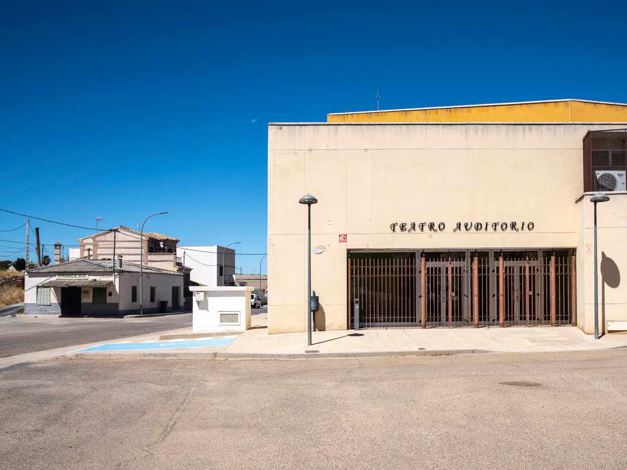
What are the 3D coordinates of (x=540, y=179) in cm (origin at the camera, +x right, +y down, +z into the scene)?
(737, -180, 1762)

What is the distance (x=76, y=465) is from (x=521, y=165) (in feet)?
51.9

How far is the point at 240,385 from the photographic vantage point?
1000 cm

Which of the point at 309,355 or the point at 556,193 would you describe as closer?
the point at 309,355

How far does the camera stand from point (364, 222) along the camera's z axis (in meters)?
17.9

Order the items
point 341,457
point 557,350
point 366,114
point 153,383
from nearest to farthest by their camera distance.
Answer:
point 341,457 < point 153,383 < point 557,350 < point 366,114

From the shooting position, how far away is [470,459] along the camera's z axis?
5643 mm

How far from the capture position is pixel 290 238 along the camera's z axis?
17.8m

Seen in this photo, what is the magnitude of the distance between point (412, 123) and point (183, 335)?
10.4 m

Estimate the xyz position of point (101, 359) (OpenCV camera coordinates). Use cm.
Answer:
(-528, 310, 1387)

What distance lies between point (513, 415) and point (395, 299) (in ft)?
34.6

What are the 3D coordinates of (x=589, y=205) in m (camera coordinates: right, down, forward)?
(8.14, -0.88, 16.02)

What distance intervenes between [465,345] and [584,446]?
324 inches

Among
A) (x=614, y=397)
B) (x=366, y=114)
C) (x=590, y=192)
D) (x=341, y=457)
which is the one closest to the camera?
(x=341, y=457)

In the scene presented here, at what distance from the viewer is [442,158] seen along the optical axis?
1786 centimetres

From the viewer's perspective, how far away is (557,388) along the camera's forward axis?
8.84m

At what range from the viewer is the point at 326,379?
33.9 feet

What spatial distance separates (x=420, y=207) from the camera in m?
17.8

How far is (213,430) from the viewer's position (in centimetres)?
700

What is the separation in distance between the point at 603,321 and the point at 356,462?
12917 millimetres

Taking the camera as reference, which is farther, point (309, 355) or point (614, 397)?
point (309, 355)

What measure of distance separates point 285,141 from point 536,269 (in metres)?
9.15

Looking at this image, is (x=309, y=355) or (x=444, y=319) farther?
(x=444, y=319)
